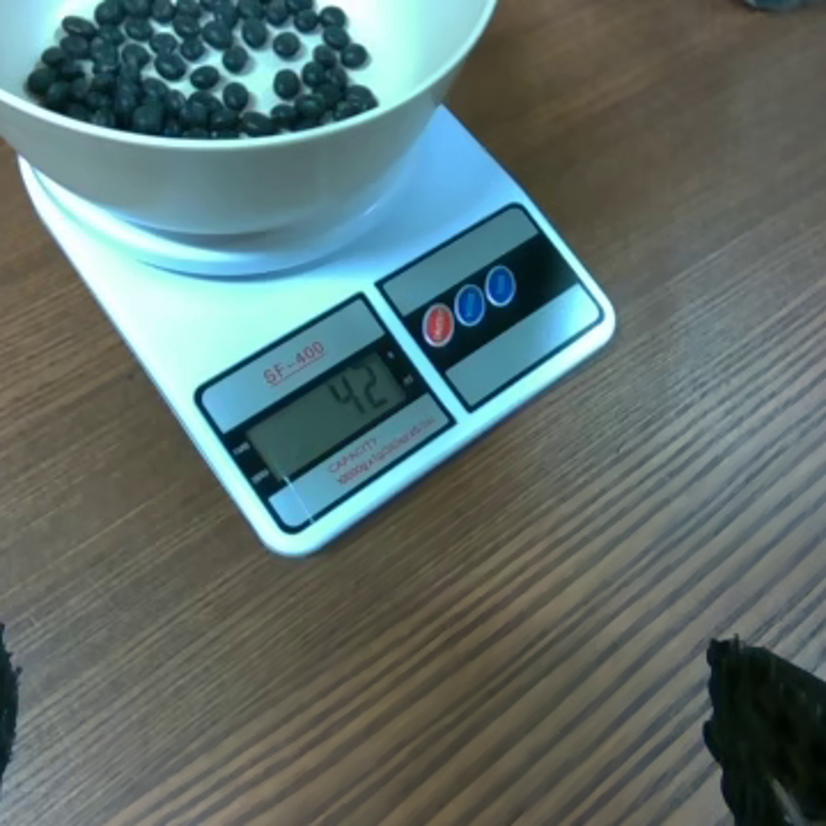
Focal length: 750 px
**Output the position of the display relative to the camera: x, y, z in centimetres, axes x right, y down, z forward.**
-0.8, -0.6, 24.4

